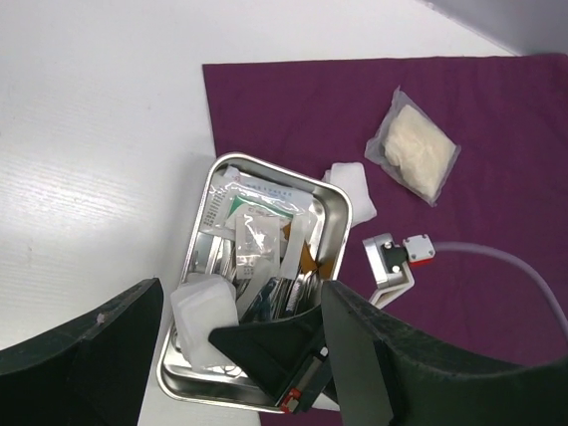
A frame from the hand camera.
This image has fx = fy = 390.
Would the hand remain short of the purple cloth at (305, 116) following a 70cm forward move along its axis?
no
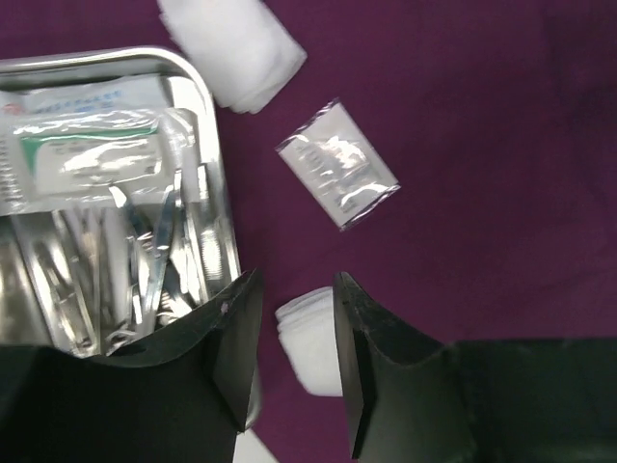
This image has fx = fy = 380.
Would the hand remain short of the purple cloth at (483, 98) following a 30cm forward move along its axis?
no
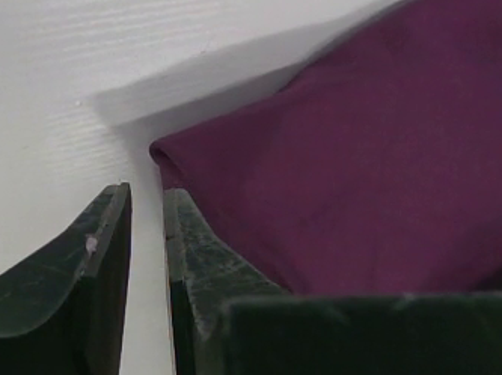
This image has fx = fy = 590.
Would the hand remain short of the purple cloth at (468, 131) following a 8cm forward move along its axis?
yes
